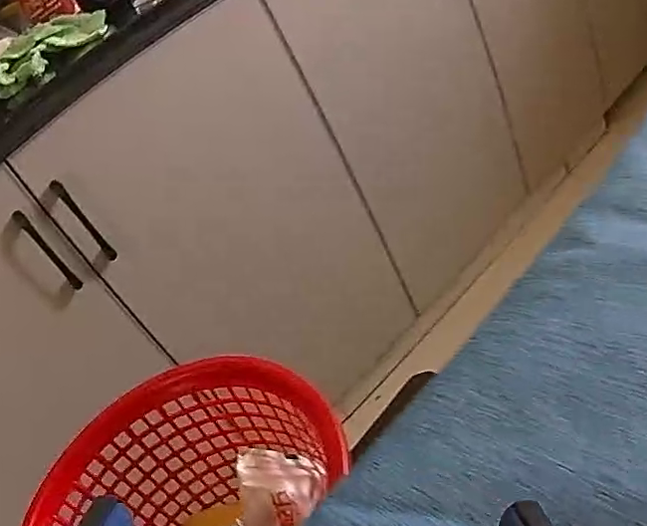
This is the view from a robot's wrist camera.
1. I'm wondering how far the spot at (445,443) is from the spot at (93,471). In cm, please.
~25.9 cm.
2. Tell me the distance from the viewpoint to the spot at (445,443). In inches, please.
~6.4 in.
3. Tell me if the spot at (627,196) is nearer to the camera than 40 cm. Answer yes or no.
Yes.
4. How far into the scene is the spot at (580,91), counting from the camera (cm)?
~128.6 cm.
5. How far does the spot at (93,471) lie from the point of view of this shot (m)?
~0.339 m.
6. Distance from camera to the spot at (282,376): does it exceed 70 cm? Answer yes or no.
No.
